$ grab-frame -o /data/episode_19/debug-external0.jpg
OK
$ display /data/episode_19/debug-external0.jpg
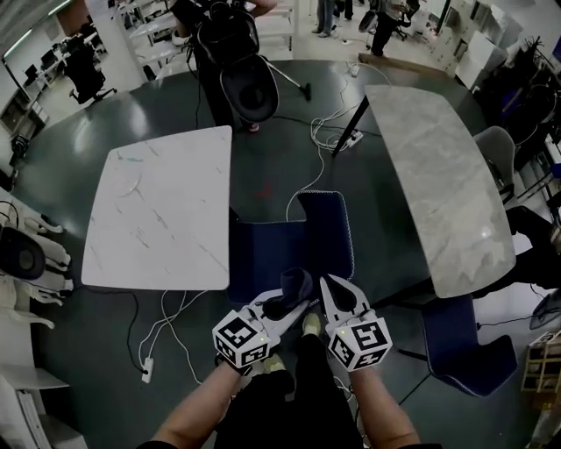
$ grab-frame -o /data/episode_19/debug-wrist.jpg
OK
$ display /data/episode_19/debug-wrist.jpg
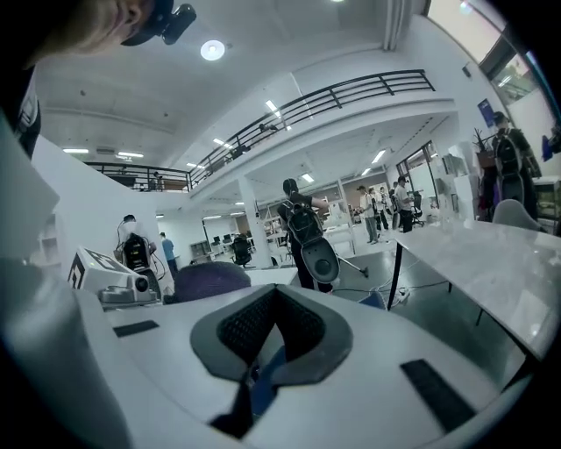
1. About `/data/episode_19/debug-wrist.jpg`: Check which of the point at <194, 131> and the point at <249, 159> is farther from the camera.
the point at <194, 131>
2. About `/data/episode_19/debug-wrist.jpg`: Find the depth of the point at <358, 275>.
1.69 m
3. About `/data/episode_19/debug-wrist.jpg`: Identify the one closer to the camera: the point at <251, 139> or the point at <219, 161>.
the point at <251, 139>
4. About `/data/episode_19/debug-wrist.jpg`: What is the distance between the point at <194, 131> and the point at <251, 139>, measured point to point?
2.68 m
